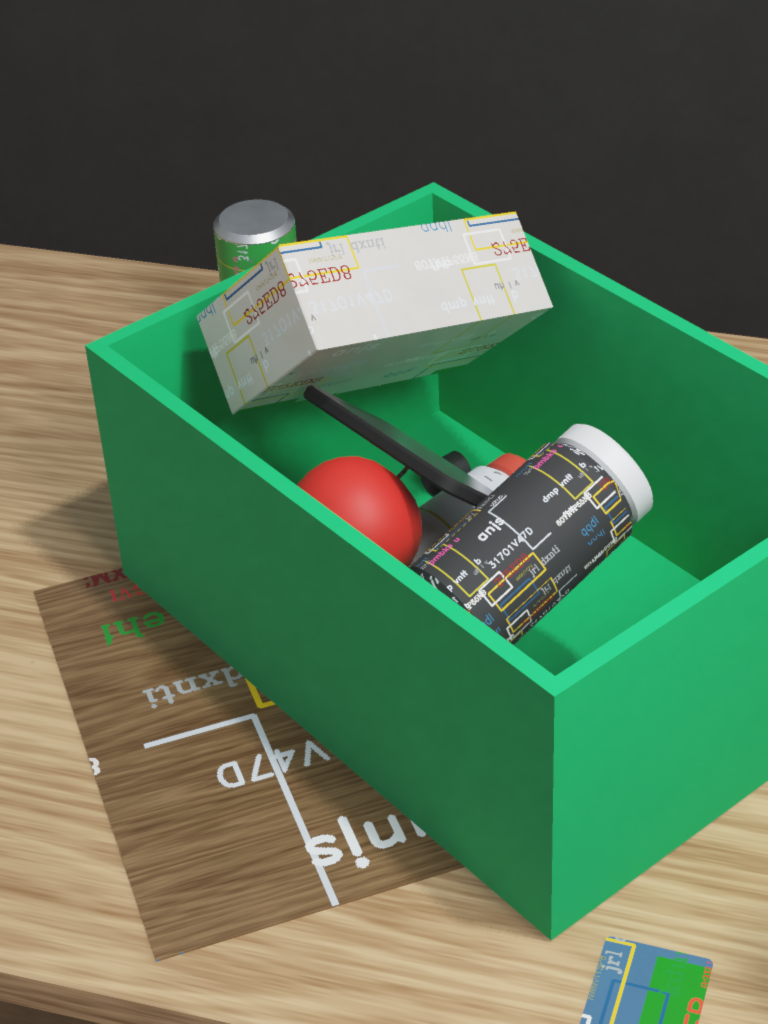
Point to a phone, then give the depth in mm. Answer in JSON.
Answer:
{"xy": [401, 447], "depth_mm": 1036}

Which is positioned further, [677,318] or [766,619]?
[677,318]

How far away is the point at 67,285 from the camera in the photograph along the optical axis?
4.851 feet

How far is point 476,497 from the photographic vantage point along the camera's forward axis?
1017 mm

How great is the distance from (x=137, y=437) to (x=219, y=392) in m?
0.090

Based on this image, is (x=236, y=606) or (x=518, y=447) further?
(x=518, y=447)

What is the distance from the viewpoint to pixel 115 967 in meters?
0.984

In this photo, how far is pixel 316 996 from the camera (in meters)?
0.965

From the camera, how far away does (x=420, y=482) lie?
126.8cm

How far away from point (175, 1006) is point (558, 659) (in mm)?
308

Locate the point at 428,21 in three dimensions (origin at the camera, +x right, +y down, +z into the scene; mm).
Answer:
(34, -380, 1527)

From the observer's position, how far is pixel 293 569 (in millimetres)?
1026

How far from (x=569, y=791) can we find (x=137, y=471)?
0.343 m

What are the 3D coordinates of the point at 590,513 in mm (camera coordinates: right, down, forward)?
(103, 1, 984)

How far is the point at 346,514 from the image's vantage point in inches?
40.37

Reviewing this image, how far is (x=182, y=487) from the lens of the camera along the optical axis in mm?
1090

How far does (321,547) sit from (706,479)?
26.3 centimetres

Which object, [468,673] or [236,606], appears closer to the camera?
[468,673]
